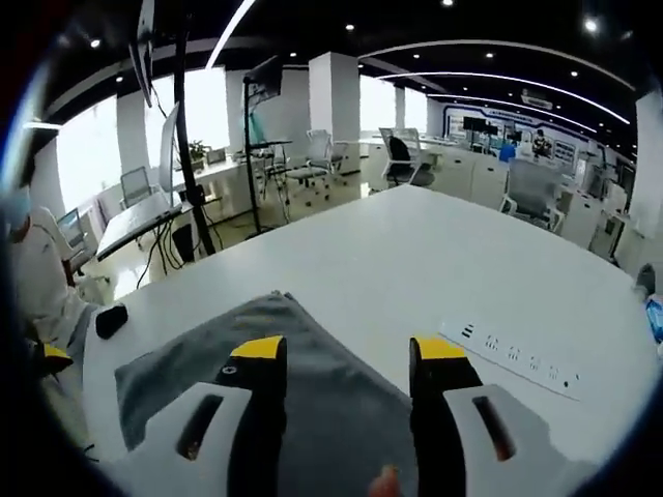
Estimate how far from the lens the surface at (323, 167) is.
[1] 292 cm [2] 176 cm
1
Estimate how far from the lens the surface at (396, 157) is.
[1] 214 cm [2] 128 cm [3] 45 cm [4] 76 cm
1
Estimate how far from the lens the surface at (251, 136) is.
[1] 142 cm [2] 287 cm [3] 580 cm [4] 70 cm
1
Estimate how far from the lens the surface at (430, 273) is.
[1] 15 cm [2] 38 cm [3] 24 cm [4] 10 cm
2
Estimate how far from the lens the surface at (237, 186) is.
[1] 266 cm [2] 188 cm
1
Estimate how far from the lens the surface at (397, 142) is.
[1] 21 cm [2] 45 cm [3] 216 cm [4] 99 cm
3
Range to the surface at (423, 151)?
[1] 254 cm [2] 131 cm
1
